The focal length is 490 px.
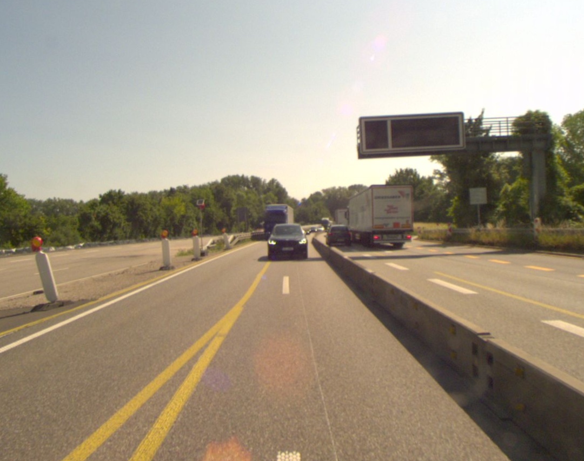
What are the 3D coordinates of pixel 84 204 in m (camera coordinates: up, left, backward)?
(3.82, 30.85, -72.79)

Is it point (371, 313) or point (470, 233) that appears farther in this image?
point (470, 233)

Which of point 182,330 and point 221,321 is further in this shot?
point 221,321

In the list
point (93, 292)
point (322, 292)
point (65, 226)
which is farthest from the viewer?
point (65, 226)

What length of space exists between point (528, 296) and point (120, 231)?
7298 centimetres

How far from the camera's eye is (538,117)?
89.1 ft

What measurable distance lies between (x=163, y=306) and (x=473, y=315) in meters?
6.34

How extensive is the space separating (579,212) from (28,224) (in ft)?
181

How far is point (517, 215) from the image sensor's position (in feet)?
104

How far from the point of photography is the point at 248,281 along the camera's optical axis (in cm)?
1507

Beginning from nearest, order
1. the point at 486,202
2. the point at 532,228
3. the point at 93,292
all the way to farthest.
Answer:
the point at 93,292 → the point at 532,228 → the point at 486,202

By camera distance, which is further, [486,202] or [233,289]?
[486,202]

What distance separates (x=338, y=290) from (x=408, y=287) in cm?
183

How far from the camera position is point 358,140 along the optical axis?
1078 inches

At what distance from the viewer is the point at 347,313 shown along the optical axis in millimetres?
9081

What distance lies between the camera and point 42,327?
8773mm

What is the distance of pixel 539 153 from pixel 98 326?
25.4 metres

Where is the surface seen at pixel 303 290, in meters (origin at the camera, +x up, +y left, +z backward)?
(-1.53, -0.28, -12.58)

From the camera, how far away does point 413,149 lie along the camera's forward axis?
26264mm

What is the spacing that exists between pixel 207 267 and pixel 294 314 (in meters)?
11.6

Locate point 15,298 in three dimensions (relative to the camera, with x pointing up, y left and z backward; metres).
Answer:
(-2.15, 8.85, -15.67)

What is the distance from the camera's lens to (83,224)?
68198 millimetres

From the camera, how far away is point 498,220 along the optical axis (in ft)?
109
